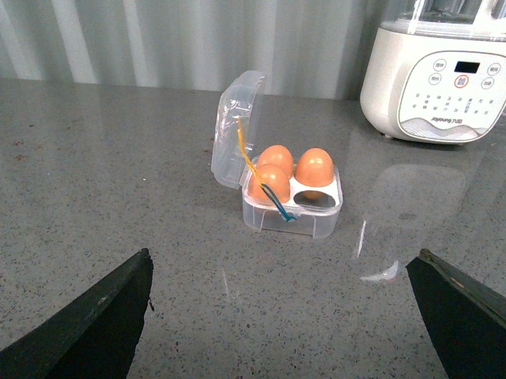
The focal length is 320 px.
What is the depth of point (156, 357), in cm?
20.4
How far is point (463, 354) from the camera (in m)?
0.079
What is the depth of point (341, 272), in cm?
27.3
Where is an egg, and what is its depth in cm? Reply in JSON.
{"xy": [278, 155], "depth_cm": 33.1}
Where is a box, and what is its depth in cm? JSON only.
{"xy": [317, 215], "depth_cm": 29.2}
